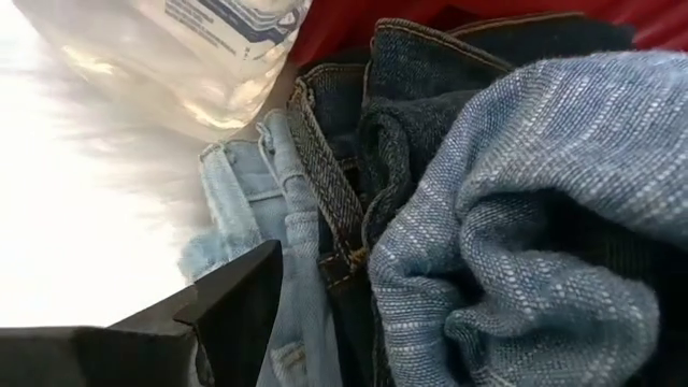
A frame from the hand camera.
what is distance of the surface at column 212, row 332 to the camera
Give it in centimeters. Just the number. 6.3
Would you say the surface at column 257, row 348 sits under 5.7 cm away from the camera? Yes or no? No
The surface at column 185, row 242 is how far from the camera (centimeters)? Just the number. 12.9
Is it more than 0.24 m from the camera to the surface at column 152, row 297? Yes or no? No
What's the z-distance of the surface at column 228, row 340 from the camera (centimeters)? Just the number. 6.9
